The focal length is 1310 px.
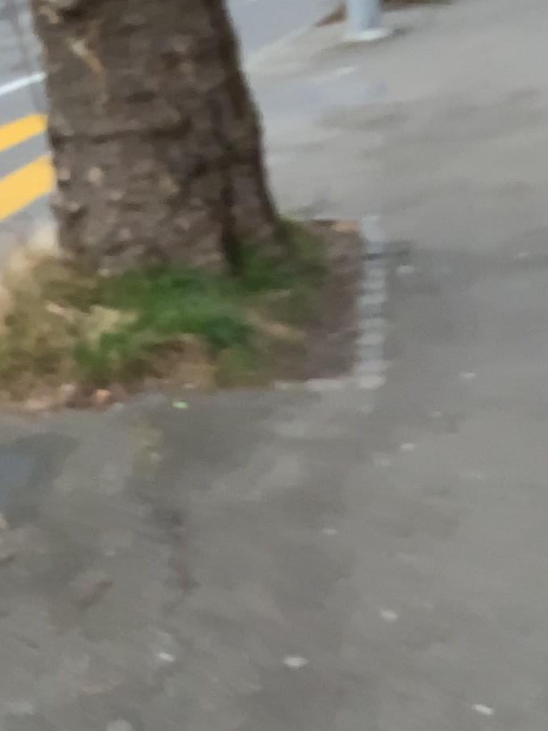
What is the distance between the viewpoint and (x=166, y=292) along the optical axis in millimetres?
4578

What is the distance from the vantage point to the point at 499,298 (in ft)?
16.0

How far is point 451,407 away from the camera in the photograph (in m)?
4.04

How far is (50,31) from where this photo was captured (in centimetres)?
481

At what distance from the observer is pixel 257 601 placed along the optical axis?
10.0 feet

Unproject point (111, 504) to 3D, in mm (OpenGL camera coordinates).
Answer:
(-449, -380, -3648)

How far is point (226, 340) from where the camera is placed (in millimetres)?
4608

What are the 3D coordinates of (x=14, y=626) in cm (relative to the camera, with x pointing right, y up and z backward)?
(-60, -60, -309)

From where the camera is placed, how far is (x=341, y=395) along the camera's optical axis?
14.0 ft

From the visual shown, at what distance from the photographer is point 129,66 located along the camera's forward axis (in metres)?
4.85

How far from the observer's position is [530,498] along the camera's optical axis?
3.39m

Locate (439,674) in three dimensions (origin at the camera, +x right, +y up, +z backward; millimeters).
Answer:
(328, -612, -2706)
